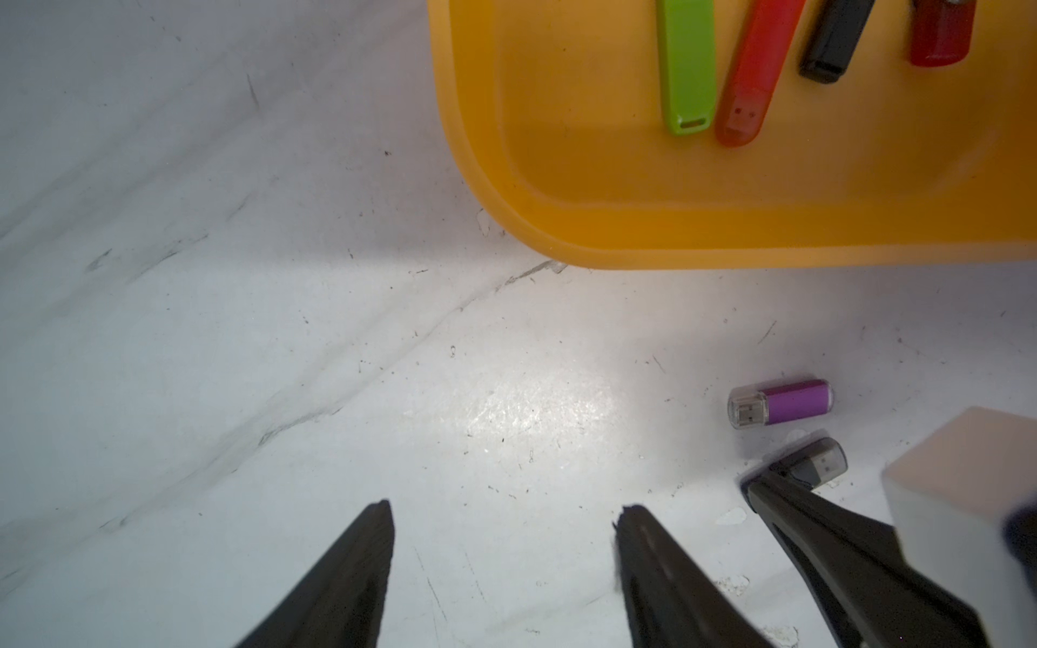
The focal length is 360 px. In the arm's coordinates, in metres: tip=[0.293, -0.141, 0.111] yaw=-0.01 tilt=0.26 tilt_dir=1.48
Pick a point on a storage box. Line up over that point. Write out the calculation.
Storage box: at (560, 168)
Spot straight below the gripper: (508, 384)
Gap right in the picture ~ 0.024 m
Gap up in the picture ~ 0.097 m
Picture right, in the arm's axes = (cos(yaw), sin(yaw)) = (cos(-0.01), sin(-0.01)) = (1.000, -0.010)
Picture up, in the arm's axes = (-sin(yaw), cos(yaw)) = (0.010, 1.000)
Move = gap right * picture right + gap up * picture up = 0.024 * (1.000, -0.010) + 0.097 * (0.010, 1.000) = (0.025, 0.097) m
Goal = tip + move = (0.293, -0.141) + (0.025, 0.097) = (0.318, -0.044) m
Length of the move = sqrt(0.025**2 + 0.097**2) = 0.100 m
Already lined up (within 0.02 m)? 0.100 >= 0.02, so no
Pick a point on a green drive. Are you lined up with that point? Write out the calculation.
Green drive: at (687, 68)
Spot straight below the gripper: (508, 384)
Gap right in the picture ~ 0.072 m
Gap up in the picture ~ 0.130 m
Picture right, in the arm's axes = (cos(yaw), sin(yaw)) = (cos(-0.01), sin(-0.01)) = (1.000, -0.010)
Picture up, in the arm's axes = (-sin(yaw), cos(yaw)) = (0.010, 1.000)
Move = gap right * picture right + gap up * picture up = 0.072 * (1.000, -0.010) + 0.130 * (0.010, 1.000) = (0.073, 0.129) m
Goal = tip + move = (0.293, -0.141) + (0.073, 0.129) = (0.366, -0.012) m
Length of the move = sqrt(0.073**2 + 0.129**2) = 0.148 m
Lined up (within 0.02 m)? 0.148 >= 0.02, so no
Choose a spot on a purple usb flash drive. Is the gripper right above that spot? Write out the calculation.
Purple usb flash drive: at (792, 403)
Spot straight below the gripper: (508, 384)
Gap right in the picture ~ 0.144 m
Gap up in the picture ~ -0.009 m
Picture right, in the arm's axes = (cos(yaw), sin(yaw)) = (cos(-0.01), sin(-0.01)) = (1.000, -0.010)
Picture up, in the arm's axes = (-sin(yaw), cos(yaw)) = (0.010, 1.000)
Move = gap right * picture right + gap up * picture up = 0.144 * (1.000, -0.010) + (-0.009) * (0.010, 1.000) = (0.144, -0.010) m
Goal = tip + move = (0.293, -0.141) + (0.144, -0.010) = (0.437, -0.151) m
Length of the move = sqrt(0.144**2 + (-0.010)**2) = 0.144 m
Lined up (within 0.02 m)? 0.144 >= 0.02, so no
